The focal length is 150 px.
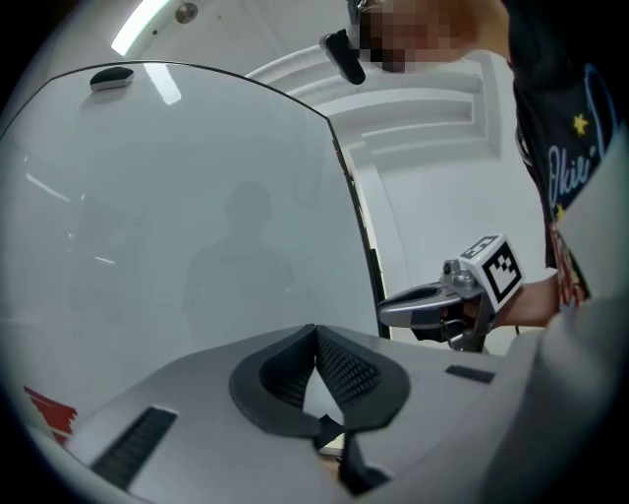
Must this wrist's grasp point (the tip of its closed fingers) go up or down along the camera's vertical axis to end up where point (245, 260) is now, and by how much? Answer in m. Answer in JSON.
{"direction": "up", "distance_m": 0.042}

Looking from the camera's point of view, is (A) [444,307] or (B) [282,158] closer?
(A) [444,307]

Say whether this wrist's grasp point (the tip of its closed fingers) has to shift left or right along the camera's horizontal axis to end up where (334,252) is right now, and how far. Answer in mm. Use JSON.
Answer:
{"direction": "right", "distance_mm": 35}

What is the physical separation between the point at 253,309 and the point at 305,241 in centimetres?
14.4

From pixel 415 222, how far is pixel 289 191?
63.8 centimetres

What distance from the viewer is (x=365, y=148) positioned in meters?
0.73

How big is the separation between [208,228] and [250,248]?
0.209 feet

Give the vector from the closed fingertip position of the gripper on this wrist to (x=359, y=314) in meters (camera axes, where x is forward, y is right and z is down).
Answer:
(0.196, 0.092, 0.085)

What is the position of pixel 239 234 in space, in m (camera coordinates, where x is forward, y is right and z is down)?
(0.200, -0.108, -0.025)

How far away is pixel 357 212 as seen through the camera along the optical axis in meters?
0.40

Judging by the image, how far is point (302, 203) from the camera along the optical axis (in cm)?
28.8

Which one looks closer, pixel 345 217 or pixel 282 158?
pixel 282 158

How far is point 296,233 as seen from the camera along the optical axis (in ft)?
0.86

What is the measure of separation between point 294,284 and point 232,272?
0.316ft

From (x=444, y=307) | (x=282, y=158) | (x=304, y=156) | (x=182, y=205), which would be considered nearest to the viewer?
(x=444, y=307)

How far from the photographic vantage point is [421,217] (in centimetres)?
61.9

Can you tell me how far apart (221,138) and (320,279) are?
32.6 centimetres

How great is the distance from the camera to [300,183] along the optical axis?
29.9cm

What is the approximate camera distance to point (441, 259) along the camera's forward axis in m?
0.56

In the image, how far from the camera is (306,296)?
0.792ft

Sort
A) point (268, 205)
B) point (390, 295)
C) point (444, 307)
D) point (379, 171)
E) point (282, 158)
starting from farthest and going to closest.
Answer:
point (379, 171)
point (390, 295)
point (282, 158)
point (268, 205)
point (444, 307)

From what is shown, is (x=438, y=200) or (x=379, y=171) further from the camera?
(x=379, y=171)

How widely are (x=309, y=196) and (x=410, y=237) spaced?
56.3cm

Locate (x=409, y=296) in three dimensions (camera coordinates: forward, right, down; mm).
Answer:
(206, 151, 71)

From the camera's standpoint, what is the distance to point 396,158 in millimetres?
699

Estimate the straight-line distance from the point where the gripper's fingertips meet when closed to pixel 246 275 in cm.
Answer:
13.3

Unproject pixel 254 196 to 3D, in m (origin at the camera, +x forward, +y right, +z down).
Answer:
(0.228, -0.100, -0.093)
